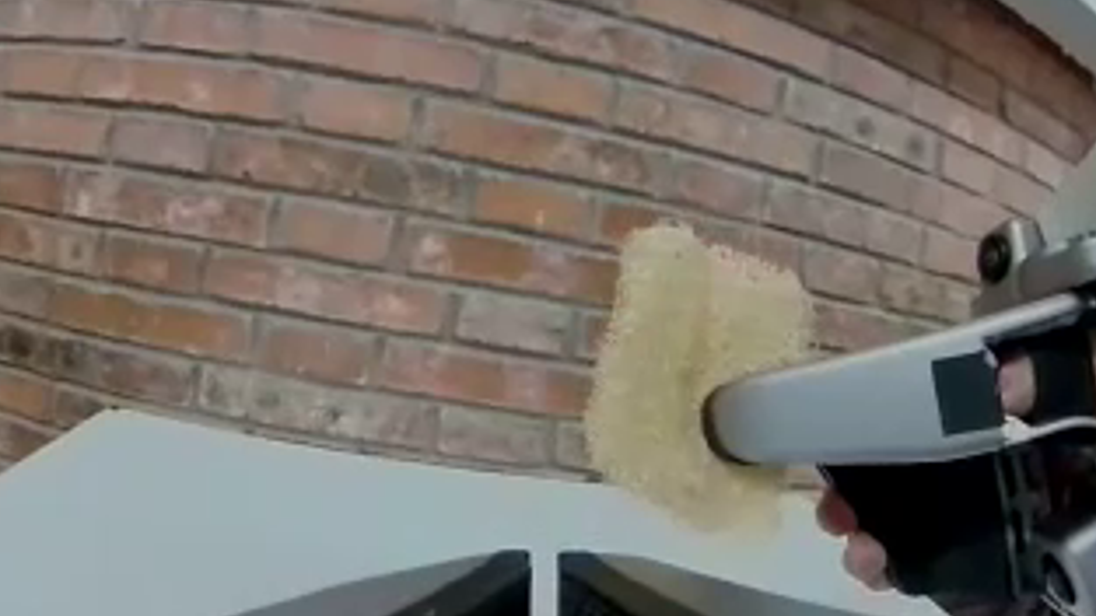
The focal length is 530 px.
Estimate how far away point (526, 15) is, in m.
0.477
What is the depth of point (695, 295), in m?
0.158
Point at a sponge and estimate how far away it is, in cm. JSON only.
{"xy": [705, 316], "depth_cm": 15.7}
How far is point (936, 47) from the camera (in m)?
0.551
